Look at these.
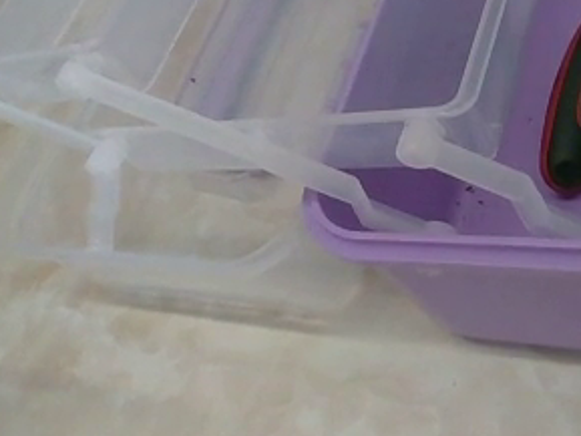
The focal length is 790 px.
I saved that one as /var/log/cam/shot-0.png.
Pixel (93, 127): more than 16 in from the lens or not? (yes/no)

No.

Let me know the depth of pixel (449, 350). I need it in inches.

9.7 in.

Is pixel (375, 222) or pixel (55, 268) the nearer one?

Pixel (375, 222).

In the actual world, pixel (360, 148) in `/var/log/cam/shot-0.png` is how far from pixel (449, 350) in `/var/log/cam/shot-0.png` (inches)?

3.6 in.

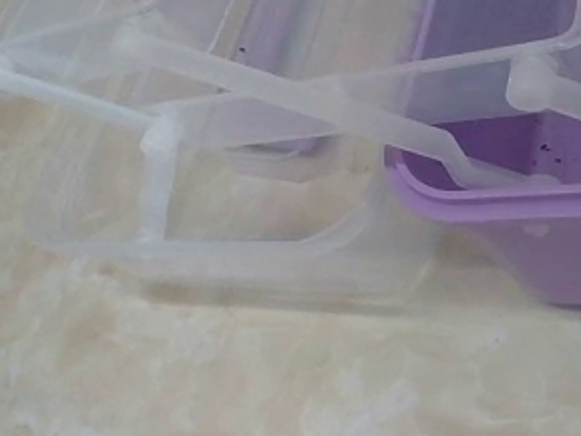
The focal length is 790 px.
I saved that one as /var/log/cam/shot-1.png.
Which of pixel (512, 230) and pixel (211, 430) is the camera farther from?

Pixel (211, 430).

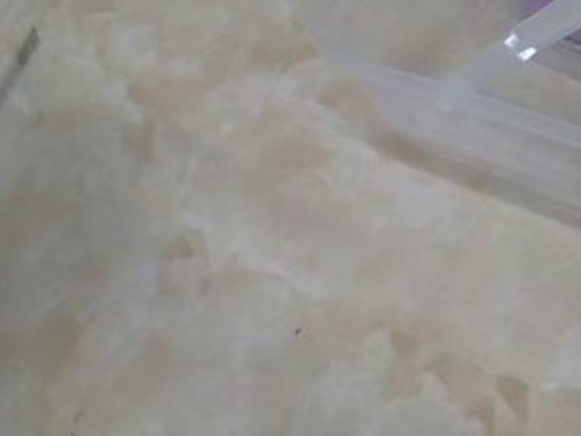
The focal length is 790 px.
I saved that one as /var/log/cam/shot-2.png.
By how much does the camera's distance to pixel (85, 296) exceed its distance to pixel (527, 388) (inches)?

3.2 in.

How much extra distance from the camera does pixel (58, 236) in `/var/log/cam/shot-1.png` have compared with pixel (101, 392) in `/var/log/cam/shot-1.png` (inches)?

2.8 in.

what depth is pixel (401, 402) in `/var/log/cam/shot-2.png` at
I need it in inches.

9.0 in.

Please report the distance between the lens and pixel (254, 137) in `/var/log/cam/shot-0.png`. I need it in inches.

7.5 in.

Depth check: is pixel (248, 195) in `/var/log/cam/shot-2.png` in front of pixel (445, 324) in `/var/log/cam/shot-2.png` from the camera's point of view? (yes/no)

No.

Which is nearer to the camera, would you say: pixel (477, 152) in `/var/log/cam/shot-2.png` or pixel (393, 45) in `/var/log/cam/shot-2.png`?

Pixel (477, 152) in `/var/log/cam/shot-2.png`.

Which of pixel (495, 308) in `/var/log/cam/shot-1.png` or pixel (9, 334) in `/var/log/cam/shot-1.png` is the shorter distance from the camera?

Pixel (495, 308) in `/var/log/cam/shot-1.png`.

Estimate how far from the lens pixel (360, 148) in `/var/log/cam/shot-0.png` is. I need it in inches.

7.2 in.

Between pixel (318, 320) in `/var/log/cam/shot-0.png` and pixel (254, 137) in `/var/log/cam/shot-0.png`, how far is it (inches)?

4.2 in.

